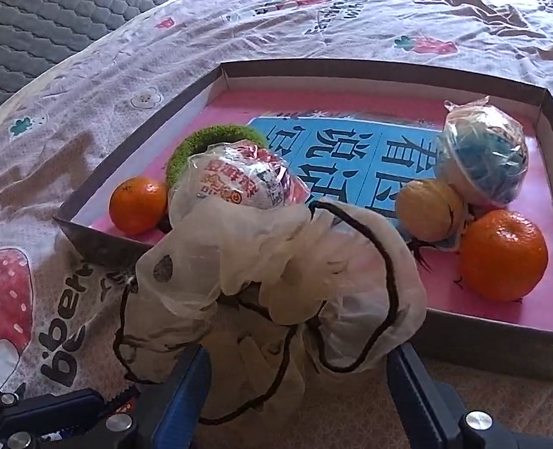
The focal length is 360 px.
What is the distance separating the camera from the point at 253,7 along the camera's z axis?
529 millimetres

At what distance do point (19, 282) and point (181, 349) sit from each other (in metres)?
0.166

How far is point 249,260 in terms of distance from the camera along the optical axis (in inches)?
4.11

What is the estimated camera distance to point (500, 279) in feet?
0.407

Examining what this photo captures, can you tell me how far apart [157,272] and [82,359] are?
9.9 centimetres

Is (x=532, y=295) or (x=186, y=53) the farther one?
(x=186, y=53)

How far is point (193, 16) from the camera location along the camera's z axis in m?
0.568

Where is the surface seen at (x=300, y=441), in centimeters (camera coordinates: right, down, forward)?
(0.8, 8.3, 12.1)

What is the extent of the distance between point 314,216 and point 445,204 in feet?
0.267

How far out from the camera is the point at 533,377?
0.367 feet

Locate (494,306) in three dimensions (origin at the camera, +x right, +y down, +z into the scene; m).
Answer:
(0.095, 0.034, 0.135)

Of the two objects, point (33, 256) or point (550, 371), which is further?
point (33, 256)

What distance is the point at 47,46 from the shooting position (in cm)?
62.1

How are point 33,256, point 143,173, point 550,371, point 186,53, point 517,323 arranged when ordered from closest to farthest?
point 550,371, point 517,323, point 33,256, point 143,173, point 186,53

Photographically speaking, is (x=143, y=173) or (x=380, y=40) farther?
(x=380, y=40)

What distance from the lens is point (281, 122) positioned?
0.922ft

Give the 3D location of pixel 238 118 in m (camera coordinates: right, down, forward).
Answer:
(-0.033, -0.090, 0.301)

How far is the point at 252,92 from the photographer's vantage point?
0.328m

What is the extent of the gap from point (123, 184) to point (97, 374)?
112 mm

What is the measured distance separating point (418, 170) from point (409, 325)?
139mm

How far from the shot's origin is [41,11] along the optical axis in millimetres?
581

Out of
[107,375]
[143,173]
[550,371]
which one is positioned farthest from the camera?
[143,173]

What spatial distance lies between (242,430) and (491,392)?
0.329 ft
